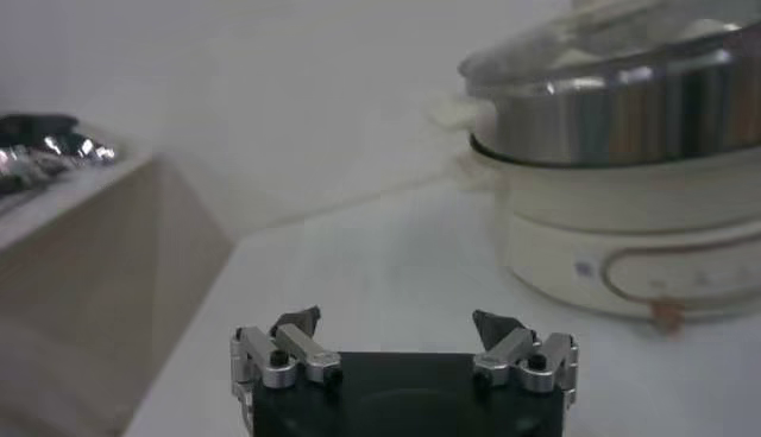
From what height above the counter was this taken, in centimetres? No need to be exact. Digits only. 29
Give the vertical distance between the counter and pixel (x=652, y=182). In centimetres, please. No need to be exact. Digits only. 14
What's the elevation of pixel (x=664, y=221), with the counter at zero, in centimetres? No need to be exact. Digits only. 11
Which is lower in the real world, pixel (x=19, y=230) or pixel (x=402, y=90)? pixel (x=402, y=90)
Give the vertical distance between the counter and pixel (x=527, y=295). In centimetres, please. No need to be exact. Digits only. 0
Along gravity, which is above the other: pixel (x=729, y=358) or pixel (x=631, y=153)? pixel (x=631, y=153)
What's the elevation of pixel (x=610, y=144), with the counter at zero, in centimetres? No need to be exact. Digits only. 17
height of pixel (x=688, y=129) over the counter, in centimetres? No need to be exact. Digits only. 17
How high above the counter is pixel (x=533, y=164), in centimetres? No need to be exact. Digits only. 15
